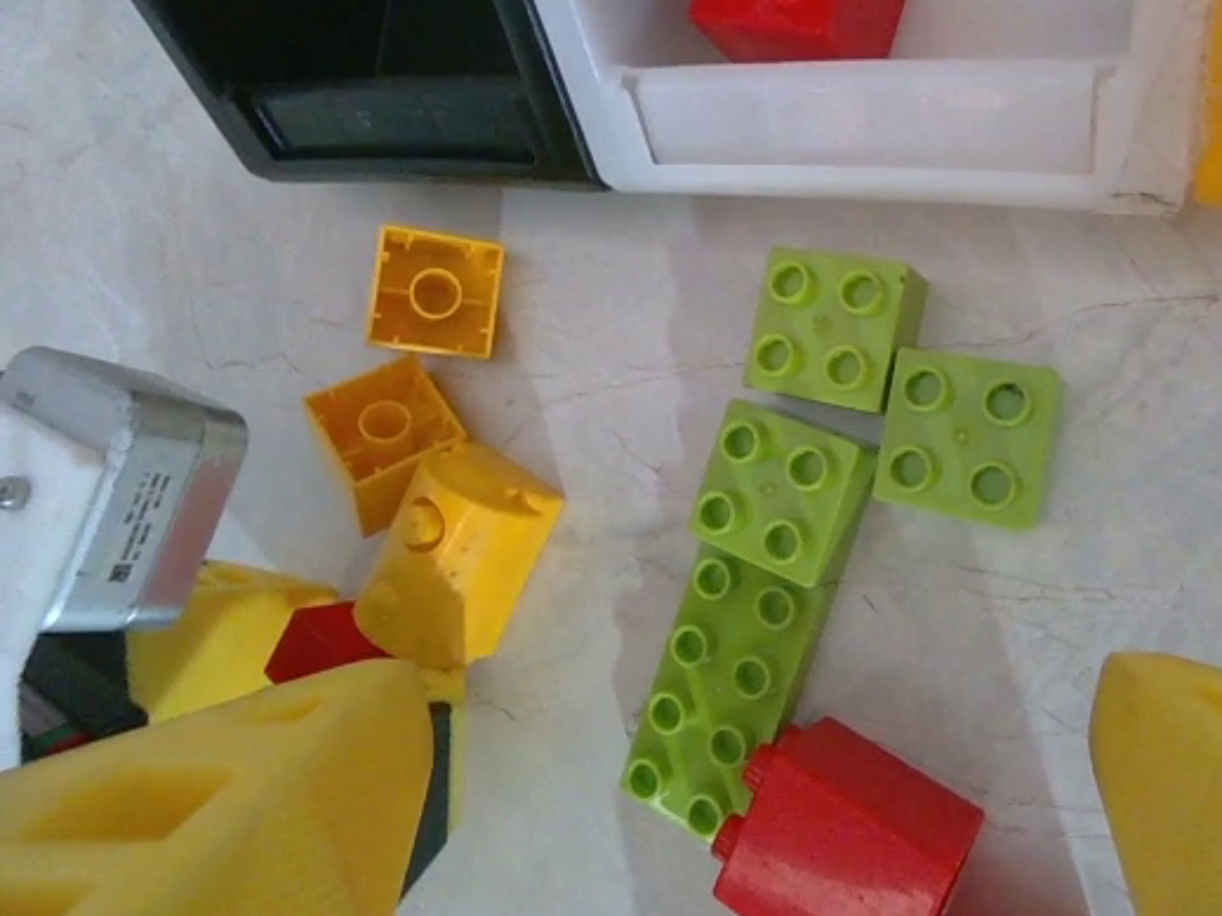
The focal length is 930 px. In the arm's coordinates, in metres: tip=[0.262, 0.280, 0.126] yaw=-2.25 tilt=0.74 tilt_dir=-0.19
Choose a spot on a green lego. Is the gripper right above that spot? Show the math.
Green lego: pixel (834, 319)
Going straight down, the gripper lands at: (970, 610)
Error right in the picture: about -0.021 m
Error up in the picture: about 0.061 m
Picture right, in the arm's axes = (cos(yaw), sin(yaw)) = (cos(-2.25), sin(-2.25)) = (-0.628, -0.778)
Picture up, in the arm's axes = (-sin(yaw), cos(yaw)) = (0.778, -0.628)
Move = error right * picture right + error up * picture up = -0.021 * (-0.628, -0.778) + 0.061 * (0.778, -0.628) = (0.061, -0.022) m
Goal = tip + move = (0.262, 0.280) + (0.061, -0.022) = (0.323, 0.258) m
Length of the move = sqrt(0.061^2 + (-0.022)^2) = 0.065 m
Lined up (within 0.02 m)? 0.065 >= 0.02, so no
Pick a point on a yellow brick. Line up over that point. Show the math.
Yellow brick: pixel (474, 523)
Going straight down, the gripper lands at: (970, 610)
Error right in the picture: about -0.111 m
Error up in the picture: about 0.020 m
Picture right, in the arm's axes = (cos(yaw), sin(yaw)) = (cos(-2.25), sin(-2.25)) = (-0.628, -0.778)
Picture up, in the arm's axes = (-sin(yaw), cos(yaw)) = (0.778, -0.628)
Move = error right * picture right + error up * picture up = -0.111 * (-0.628, -0.778) + 0.020 * (0.778, -0.628) = (0.085, 0.074) m
Goal = tip + move = (0.262, 0.280) + (0.085, 0.074) = (0.347, 0.354) m
Length of the move = sqrt(0.085^2 + 0.074^2) = 0.113 m
Lined up before the move (within 0.02 m)? 0.113 >= 0.02, so no
